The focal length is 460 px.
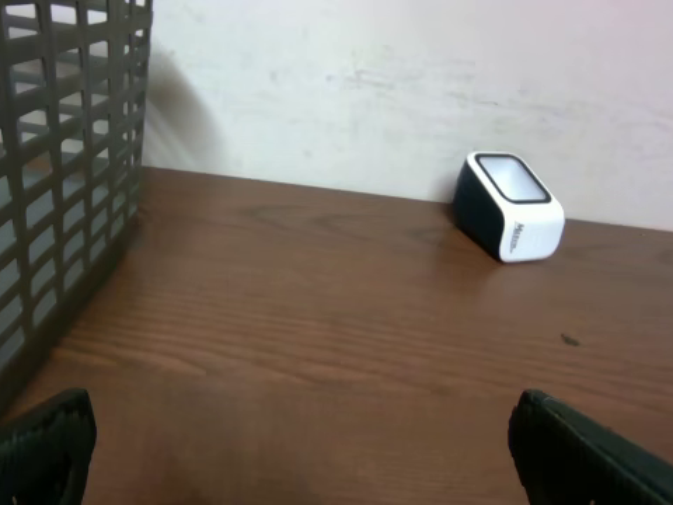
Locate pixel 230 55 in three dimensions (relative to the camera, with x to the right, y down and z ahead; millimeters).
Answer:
(-126, -234, 530)

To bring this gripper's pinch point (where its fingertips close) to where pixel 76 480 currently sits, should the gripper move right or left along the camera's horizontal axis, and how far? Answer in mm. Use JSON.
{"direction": "left", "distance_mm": 43}

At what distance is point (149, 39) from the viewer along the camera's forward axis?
13.55 inches

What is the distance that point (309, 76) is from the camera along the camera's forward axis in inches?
21.60

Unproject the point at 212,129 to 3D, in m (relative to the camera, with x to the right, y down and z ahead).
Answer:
(-0.160, -0.158, 0.574)

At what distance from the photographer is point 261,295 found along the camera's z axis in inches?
15.79

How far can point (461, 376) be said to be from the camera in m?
0.359

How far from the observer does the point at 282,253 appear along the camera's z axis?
46.4cm

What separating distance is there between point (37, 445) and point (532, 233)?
51.3 cm

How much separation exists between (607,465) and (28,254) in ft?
0.868

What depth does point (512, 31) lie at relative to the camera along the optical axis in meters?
0.538

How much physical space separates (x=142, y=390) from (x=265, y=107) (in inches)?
15.27

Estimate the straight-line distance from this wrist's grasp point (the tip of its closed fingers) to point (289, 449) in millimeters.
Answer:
202

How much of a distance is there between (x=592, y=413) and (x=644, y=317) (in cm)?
18.3

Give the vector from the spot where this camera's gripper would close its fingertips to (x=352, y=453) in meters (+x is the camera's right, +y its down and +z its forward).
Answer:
(0.018, 0.091, 0.188)

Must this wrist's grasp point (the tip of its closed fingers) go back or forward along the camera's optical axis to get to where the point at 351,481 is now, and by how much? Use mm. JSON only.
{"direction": "forward", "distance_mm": 172}

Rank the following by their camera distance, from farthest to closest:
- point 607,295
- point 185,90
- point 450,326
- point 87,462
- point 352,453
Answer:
1. point 185,90
2. point 607,295
3. point 450,326
4. point 352,453
5. point 87,462

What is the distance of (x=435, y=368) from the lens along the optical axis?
14.29 inches

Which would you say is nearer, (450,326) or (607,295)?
(450,326)

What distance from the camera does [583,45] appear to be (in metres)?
0.552

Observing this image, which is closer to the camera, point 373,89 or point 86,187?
point 86,187

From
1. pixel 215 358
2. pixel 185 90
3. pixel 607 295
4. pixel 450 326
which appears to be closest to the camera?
pixel 215 358

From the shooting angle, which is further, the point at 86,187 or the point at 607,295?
the point at 607,295

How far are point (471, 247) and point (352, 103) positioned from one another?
227 mm

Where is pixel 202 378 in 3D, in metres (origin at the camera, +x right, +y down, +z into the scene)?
(-0.094, 0.087, 0.310)

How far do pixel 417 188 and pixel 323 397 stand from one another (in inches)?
15.29

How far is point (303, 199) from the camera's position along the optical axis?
580 mm
